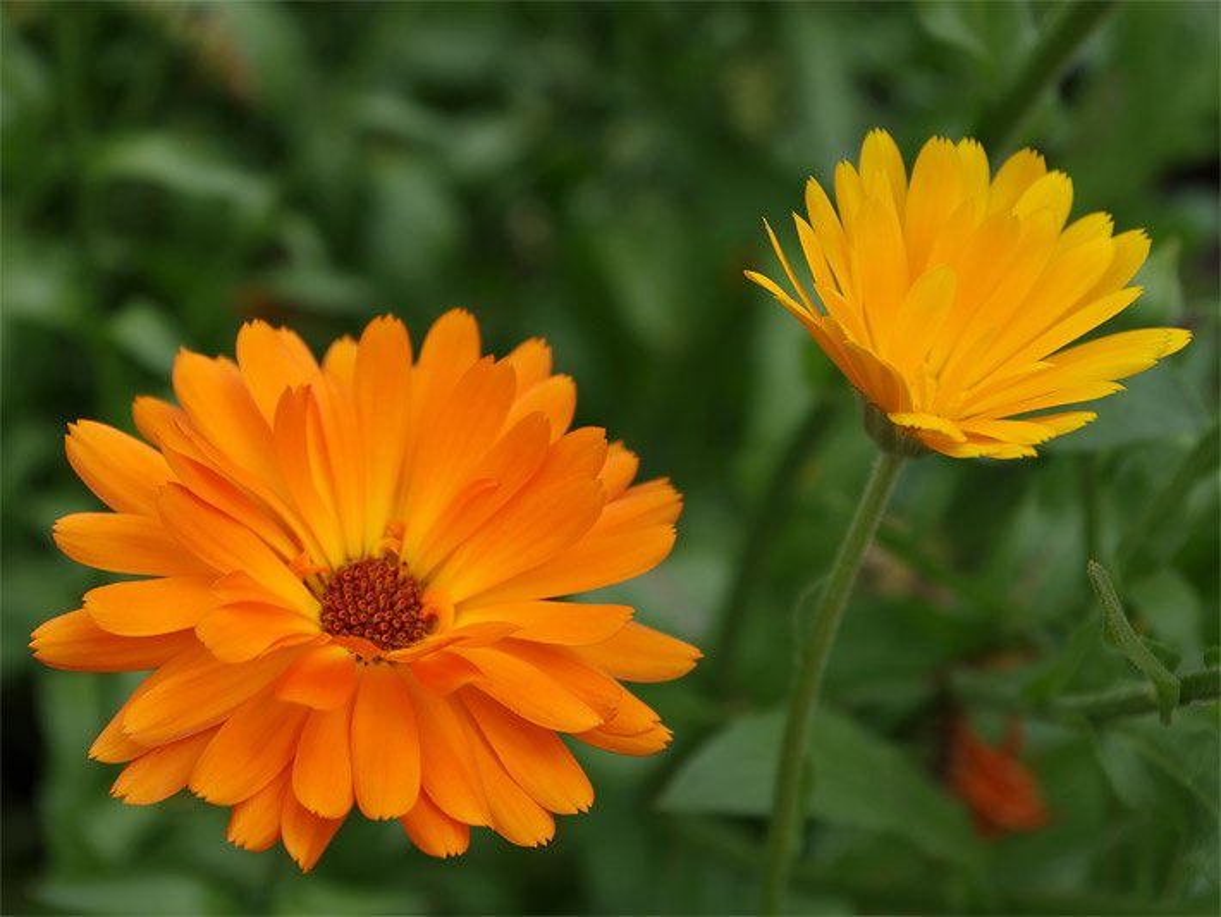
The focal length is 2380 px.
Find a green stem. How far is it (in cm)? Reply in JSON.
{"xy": [812, 680], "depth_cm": 23.4}
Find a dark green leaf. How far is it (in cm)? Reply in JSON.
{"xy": [836, 781], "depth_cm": 29.4}
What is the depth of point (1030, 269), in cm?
21.9
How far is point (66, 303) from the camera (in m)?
0.356
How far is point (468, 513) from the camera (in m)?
0.235
